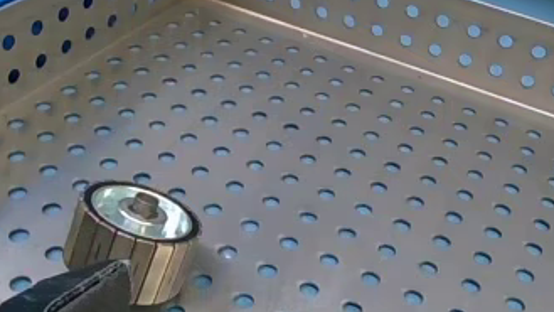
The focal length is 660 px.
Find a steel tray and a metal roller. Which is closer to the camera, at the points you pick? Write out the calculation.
Steel tray: at (406, 161), depth: about 27.0 cm
Metal roller: at (127, 220), depth: about 18.5 cm
Compare the depths: 18.5 < 27.0
Answer: metal roller
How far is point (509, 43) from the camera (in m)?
0.301
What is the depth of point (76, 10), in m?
0.280
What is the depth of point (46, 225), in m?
0.222
